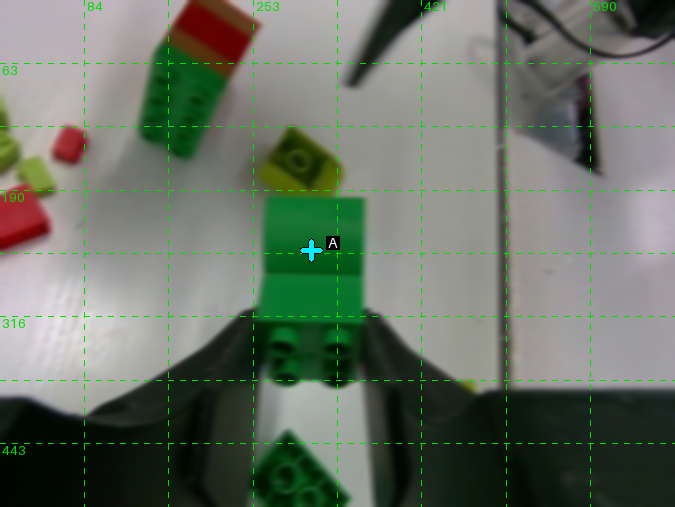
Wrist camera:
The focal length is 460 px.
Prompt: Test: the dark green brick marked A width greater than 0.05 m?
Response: Nope

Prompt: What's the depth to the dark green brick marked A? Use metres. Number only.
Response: 0.140

